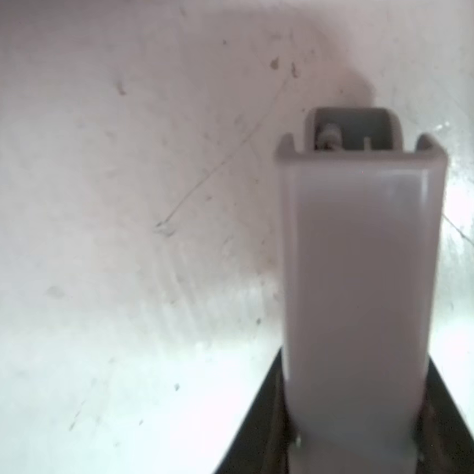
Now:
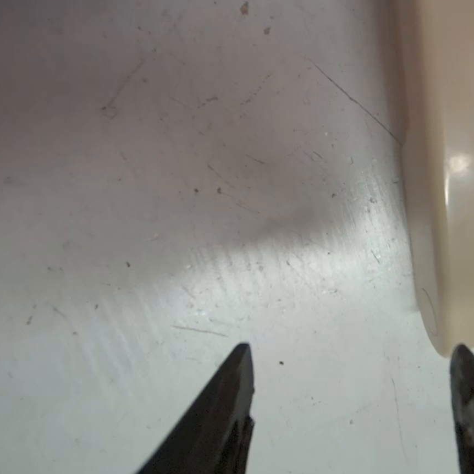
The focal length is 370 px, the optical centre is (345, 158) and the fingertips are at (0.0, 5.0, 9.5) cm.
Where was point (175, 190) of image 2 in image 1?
[234, 318]
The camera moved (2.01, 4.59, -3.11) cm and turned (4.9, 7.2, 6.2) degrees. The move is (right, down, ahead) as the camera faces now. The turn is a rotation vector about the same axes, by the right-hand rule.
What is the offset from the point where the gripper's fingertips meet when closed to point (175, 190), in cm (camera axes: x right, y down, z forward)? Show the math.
Same point in image 1: (234, 318)
Lens distortion: small
With the camera's turn undone = (234, 318) rotated by (-4.9, -7.2, -6.2) degrees = (197, 381)
Parallax in y = 381 - 190 = 191 px
Pixels from centre = 381 - 158 = 223 px
Depth = (focal length × move down - pixels from centre × move ahead) / parallax = (370 × 4.59 - 223 × (-3.11)) / 191 = (1698.3 - (-693.53)) / 191 = 2391.83 / 191 = 12.5 cm
Right of the camera = (x - centre x) × depth / focal length = (175 - 345) × 12.5 / 370 = -5.7 cm
Down from the camera = (y - centre y) × depth / focal length = (190 - 158) × 12.5 / 370 = 1.1 cm
From the fingertips = (right, down, depth) - fingertips = (-5.7, 1.1, 12.5) - (0.0, 5.0, 9.5) = (-5.7, -3.9, 3.0) cm
If I closed now, would that point be between the fingertips? no
